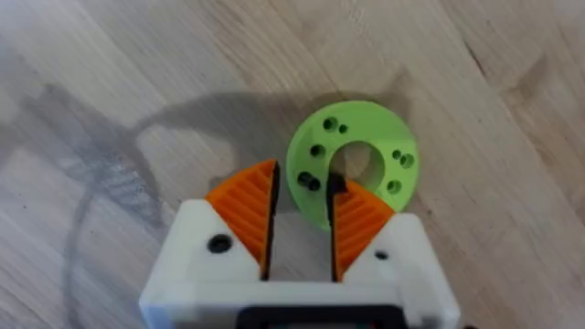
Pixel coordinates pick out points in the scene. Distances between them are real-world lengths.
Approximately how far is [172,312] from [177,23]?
0.167 meters

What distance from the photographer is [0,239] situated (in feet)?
0.682

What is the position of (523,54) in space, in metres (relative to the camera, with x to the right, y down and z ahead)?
(0.165, -0.077, 0.242)

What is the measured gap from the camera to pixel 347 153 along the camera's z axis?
0.760 ft

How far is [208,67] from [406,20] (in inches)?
5.33

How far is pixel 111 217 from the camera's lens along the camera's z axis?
21.6cm

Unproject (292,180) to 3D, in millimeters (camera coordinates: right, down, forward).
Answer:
(-2, 12, 201)

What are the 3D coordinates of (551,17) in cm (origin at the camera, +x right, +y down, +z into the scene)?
(18.5, -10.3, 24.2)

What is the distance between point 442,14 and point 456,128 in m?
0.080

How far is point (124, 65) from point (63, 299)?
0.516 ft

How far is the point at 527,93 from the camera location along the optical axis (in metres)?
0.247

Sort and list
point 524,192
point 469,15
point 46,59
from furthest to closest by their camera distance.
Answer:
point 524,192 > point 469,15 > point 46,59

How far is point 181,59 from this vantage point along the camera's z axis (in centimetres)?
20.8

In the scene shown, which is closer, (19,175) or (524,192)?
(19,175)

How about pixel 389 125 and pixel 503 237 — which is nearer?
pixel 389 125

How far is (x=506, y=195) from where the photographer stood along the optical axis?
25.6cm

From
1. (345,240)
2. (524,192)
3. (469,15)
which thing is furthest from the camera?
(524,192)

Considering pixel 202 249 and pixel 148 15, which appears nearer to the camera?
pixel 202 249

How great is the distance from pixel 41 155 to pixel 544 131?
0.348 meters

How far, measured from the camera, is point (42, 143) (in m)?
0.204

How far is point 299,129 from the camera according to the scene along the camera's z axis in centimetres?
21.4

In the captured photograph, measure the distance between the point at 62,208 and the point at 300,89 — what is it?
0.169m

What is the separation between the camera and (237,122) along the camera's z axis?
21.9cm
